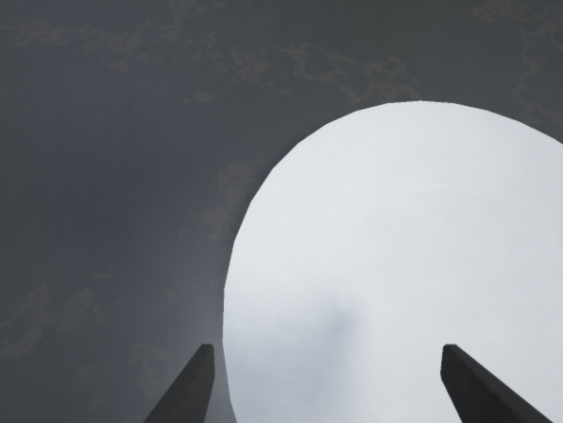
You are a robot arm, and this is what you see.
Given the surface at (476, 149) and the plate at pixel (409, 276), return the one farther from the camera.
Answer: The surface at (476, 149).
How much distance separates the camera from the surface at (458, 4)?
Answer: 9.9 inches.
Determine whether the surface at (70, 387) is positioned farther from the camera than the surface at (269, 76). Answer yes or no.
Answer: No.
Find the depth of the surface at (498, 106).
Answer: 8.4 inches.
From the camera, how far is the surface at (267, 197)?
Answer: 6.0 inches.
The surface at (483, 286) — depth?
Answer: 6.3 inches.
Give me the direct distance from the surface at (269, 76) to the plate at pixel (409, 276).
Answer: 5.1 inches.
